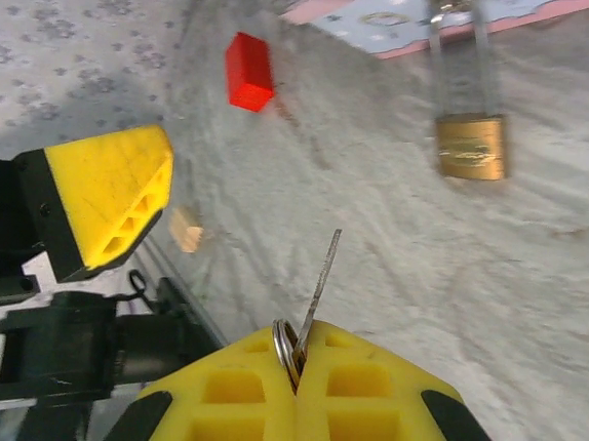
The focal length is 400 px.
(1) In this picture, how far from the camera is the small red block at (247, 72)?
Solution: Its depth is about 0.326 m.
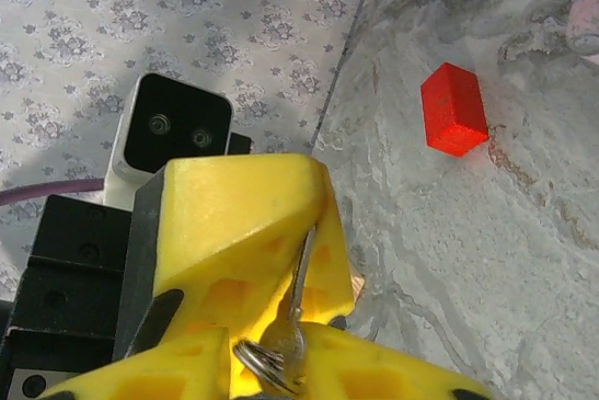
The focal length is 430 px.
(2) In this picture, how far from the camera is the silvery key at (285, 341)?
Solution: Its depth is about 0.088 m.
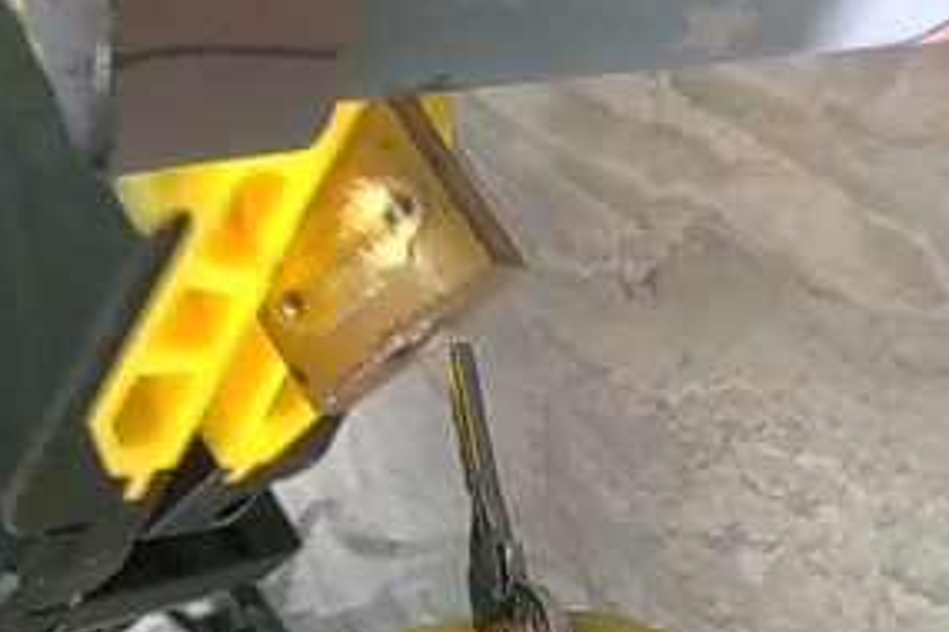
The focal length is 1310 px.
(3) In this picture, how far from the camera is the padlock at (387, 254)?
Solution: Its depth is about 0.144 m.
